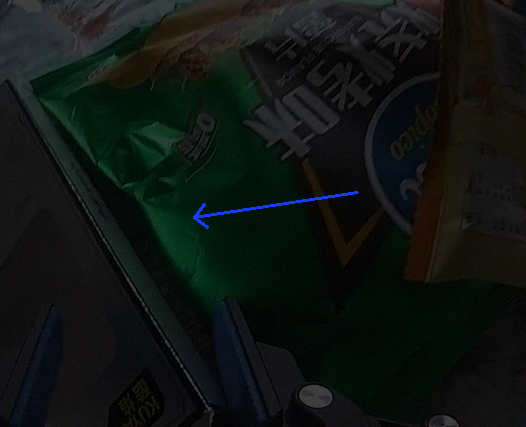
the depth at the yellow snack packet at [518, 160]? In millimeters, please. 118 mm.
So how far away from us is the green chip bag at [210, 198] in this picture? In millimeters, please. 137 mm.
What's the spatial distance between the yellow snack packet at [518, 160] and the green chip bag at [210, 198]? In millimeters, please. 96 mm.
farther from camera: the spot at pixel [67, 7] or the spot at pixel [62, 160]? The spot at pixel [67, 7].
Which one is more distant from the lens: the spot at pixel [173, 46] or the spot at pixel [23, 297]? The spot at pixel [173, 46].
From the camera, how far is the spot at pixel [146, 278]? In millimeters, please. 128 mm.
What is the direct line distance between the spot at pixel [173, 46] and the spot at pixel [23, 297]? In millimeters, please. 114 mm.
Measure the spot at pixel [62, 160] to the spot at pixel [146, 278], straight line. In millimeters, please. 56 mm.
